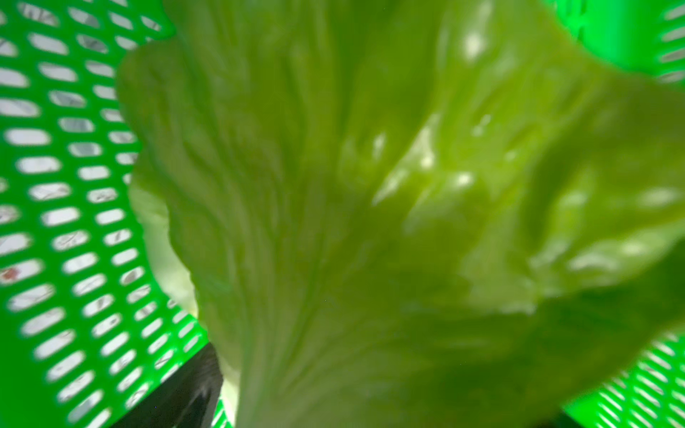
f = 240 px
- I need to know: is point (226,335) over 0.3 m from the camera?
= no
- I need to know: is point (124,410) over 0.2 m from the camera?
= no
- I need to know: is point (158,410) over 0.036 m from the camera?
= yes
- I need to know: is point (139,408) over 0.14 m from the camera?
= no
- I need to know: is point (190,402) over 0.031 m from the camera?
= yes
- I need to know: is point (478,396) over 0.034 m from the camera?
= yes
